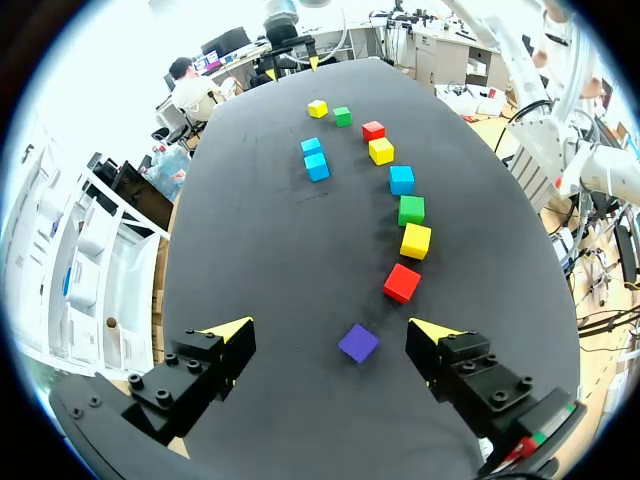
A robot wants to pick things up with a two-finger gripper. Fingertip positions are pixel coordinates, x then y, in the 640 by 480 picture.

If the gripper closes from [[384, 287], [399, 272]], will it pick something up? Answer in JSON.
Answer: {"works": false, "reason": "too_narrow"}

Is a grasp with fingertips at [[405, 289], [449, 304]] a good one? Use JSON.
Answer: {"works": false, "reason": "finger_hits_object"}

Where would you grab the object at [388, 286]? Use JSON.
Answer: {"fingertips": [[380, 275], [419, 297]]}

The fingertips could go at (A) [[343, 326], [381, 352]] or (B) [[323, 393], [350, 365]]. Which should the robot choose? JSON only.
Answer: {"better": "A", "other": "misses"}

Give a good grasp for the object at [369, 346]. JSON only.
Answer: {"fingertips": [[341, 328], [377, 357]]}

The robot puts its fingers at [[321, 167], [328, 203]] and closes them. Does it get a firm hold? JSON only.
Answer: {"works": false, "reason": "finger_hits_object"}

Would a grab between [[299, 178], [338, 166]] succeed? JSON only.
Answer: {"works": true}

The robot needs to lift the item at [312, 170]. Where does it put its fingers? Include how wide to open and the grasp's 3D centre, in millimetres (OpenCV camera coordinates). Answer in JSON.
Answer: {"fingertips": [[303, 175], [333, 165]], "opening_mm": 51, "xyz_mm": [-18, -120, 327]}

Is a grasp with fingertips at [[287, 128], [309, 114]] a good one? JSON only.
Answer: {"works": false, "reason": "finger_hits_object"}

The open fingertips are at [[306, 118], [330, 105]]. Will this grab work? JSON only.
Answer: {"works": true}

